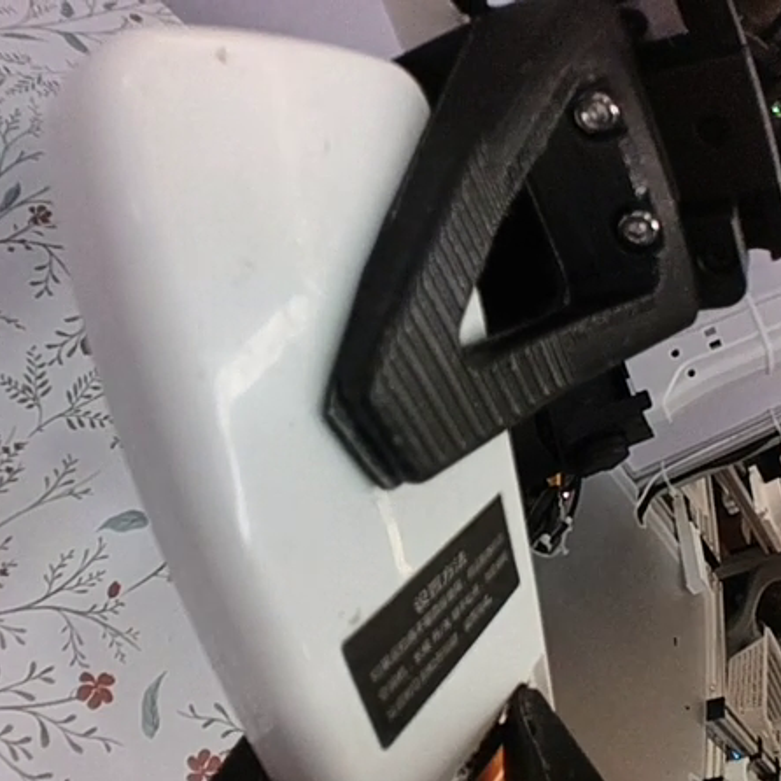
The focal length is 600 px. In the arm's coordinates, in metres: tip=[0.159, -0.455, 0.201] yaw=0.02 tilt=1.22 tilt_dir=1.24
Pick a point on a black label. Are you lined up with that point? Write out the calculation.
Black label: pixel (433, 624)
Where the gripper would land if lowered vertically: (404, 720)
Error right in the image ≈ -0.021 m (measured parallel to the ground, though from here the point appears right of the landing spot)
Error up in the image ≈ 0.007 m
Image right, in the arm's axes = (cos(yaw), sin(yaw)) = (cos(0.02), sin(0.02)) = (1.000, 0.020)
Image up, in the arm's axes = (-sin(yaw), cos(yaw)) = (-0.020, 1.000)
Move = error right × image right + error up × image up = -0.021 × (1.000, 0.020) + 0.007 × (-0.020, 1.000) = (-0.021, 0.007) m
New position = tip + move = (0.159, -0.455) + (-0.021, 0.007) = (0.138, -0.448) m
Distance to move = √((-0.021)² + 0.007²) = 0.022 m
Lined up (within 0.02 m)? 0.022 ≥ 0.02, so no
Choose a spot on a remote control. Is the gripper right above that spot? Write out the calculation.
Remote control: pixel (251, 401)
Where the gripper would land if lowered vertically: (404, 720)
Error right in the image ≈ -0.055 m
Error up in the image ≈ 0.018 m
Image right, in the arm's axes = (cos(yaw), sin(yaw)) = (cos(0.02), sin(0.02)) = (1.000, 0.020)
Image up, in the arm's axes = (-sin(yaw), cos(yaw)) = (-0.020, 1.000)
Move = error right × image right + error up × image up = -0.055 × (1.000, 0.020) + 0.018 × (-0.020, 1.000) = (-0.055, 0.017) m
New position = tip + move = (0.159, -0.455) + (-0.055, 0.017) = (0.104, -0.438) m
Distance to move = √((-0.055)² + 0.017²) = 0.058 m
Lined up (within 0.02 m)? 0.058 ≥ 0.02, so no
